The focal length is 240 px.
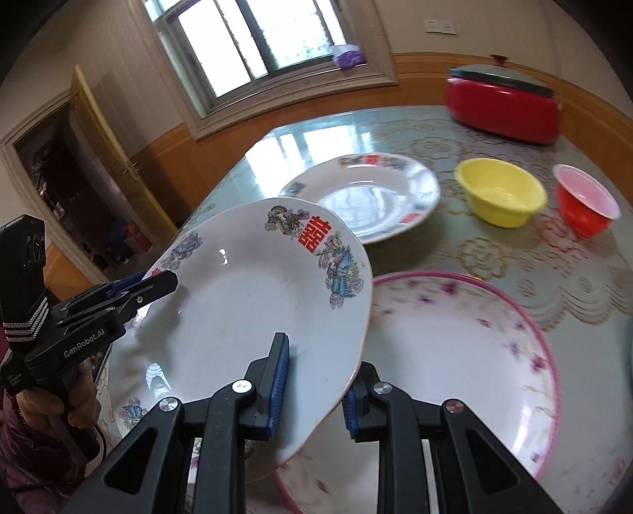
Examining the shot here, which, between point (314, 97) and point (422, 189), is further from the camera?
point (314, 97)

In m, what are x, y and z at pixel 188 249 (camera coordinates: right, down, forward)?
(-0.104, -0.022, 0.186)

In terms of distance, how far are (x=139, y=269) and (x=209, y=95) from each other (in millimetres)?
1950

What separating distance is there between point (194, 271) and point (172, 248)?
0.031 meters

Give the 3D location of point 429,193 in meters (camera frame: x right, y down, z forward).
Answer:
(0.126, -0.089, 0.230)

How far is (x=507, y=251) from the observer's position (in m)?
0.194

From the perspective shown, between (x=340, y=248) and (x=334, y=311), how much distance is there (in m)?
0.035

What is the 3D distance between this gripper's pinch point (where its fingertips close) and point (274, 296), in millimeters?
40

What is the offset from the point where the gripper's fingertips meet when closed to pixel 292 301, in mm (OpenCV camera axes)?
(-12, -21, 13)

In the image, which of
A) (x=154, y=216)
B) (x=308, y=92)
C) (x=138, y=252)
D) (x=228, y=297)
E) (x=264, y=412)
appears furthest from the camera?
(x=138, y=252)

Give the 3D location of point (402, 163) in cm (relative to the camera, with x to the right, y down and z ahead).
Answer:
(12.2, -15.3, 28.8)

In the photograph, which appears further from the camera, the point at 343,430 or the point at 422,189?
the point at 422,189

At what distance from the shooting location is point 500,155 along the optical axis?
306 mm

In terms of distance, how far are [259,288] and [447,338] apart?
5.55 inches

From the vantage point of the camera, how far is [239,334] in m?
0.144

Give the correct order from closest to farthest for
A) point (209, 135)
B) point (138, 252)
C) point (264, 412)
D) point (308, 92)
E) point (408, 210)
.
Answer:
point (264, 412)
point (408, 210)
point (308, 92)
point (209, 135)
point (138, 252)

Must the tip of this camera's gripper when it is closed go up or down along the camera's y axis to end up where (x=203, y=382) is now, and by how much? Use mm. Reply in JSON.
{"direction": "down", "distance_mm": 31}

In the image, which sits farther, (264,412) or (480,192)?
(480,192)

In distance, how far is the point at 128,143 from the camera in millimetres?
1501

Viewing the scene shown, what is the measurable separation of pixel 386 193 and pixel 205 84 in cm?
179.1

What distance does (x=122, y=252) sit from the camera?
99.48 inches

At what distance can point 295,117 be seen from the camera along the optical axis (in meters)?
1.238

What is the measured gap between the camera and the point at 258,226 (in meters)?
0.176

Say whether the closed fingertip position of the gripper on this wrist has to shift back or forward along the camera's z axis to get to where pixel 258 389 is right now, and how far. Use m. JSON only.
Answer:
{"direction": "back", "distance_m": 0.049}

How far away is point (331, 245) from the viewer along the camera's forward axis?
0.438ft

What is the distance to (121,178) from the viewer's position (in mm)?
1443
